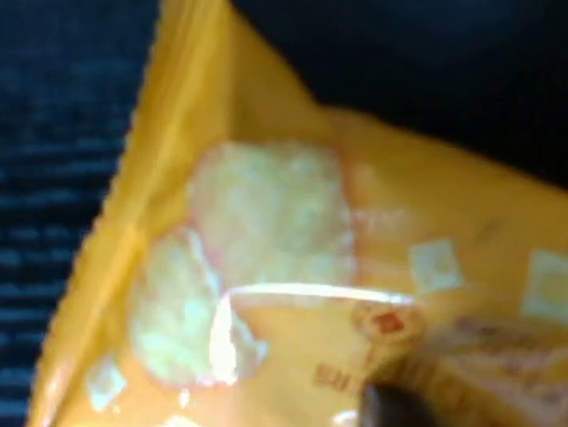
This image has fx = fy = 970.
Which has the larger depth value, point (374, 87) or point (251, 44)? point (374, 87)
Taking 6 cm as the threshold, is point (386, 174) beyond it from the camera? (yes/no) yes
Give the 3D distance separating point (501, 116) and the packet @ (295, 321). 5.2 cm
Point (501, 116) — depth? 15.5 cm
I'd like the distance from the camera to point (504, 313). 12.3 cm
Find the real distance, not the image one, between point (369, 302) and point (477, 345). 1.4 cm
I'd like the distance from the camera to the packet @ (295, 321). 12.6 cm
